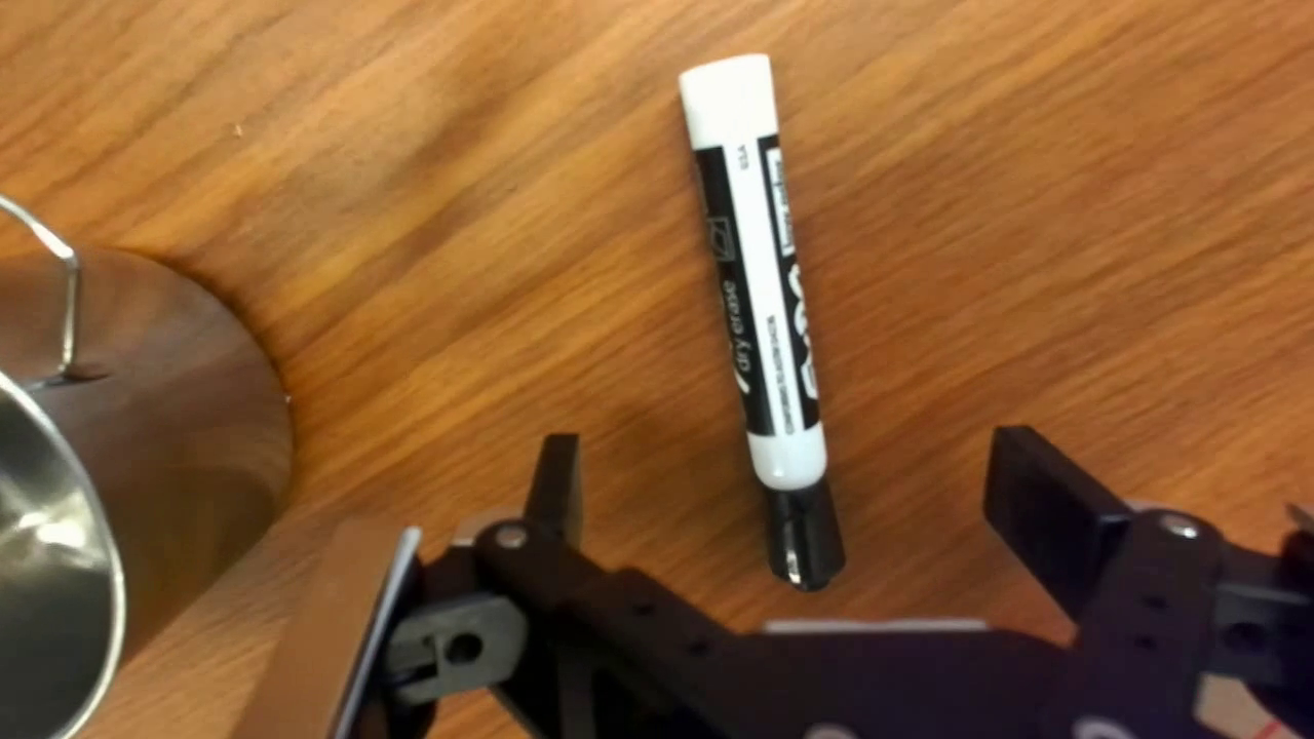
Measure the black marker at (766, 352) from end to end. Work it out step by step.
Physical span ≈ 12.7 cm
Endpoints: (723, 60), (801, 589)
Apparent span = √((801 − 723)² + (589 − 60)²) = 535 px
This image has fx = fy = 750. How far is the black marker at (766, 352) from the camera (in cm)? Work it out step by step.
Depth = focal length × physical span / apparent span = 750 × 12.7 / 535 = 17.8 cm
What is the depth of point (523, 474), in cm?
19.7
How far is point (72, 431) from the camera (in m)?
0.126
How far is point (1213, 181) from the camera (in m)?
0.166
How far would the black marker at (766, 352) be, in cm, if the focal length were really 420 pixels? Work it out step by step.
Depth = focal length × physical span / apparent span = 420 × 12.7 / 535 = 10.0 cm
